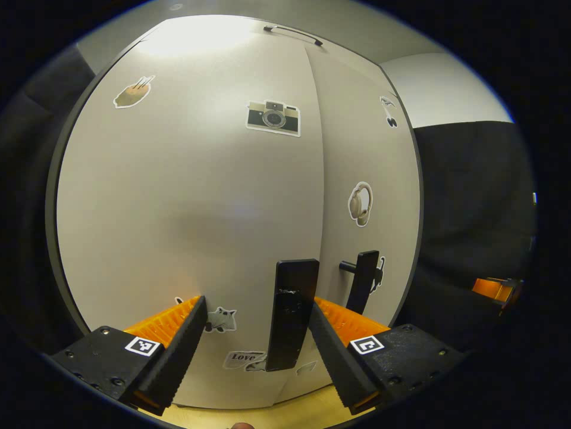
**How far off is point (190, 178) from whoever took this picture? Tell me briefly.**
Measured from the camera, point (190, 178) is 13.2 centimeters away.

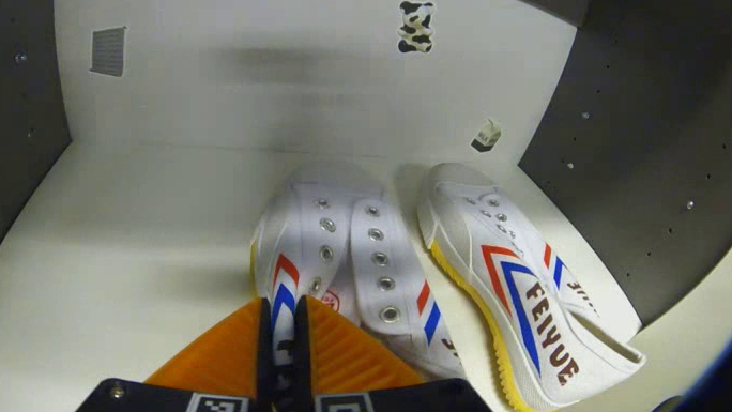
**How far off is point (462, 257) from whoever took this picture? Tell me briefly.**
Measured from the camera, point (462, 257) is 20.6 centimeters away.

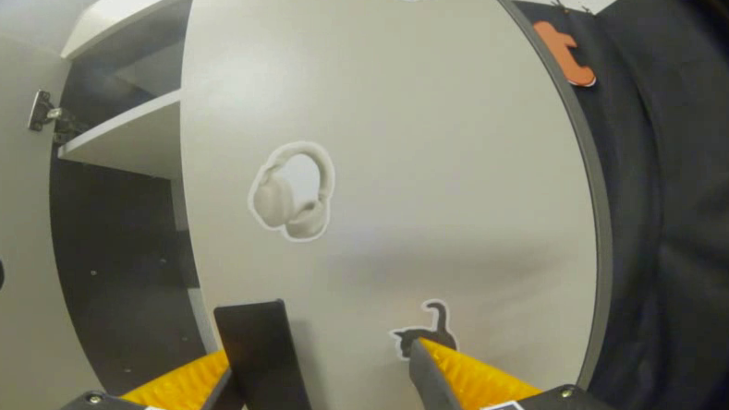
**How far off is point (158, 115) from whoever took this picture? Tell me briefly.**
Measured from the camera, point (158, 115) is 22.4 centimeters away.

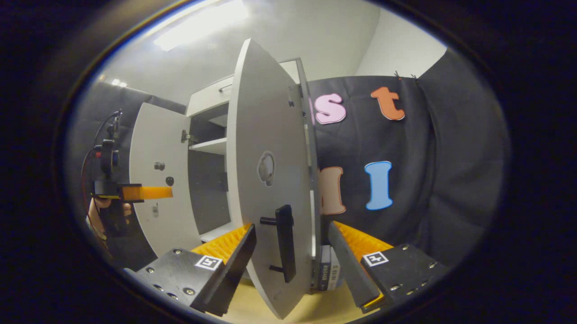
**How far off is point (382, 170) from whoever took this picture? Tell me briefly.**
Measured from the camera, point (382, 170) is 65.8 centimeters away.

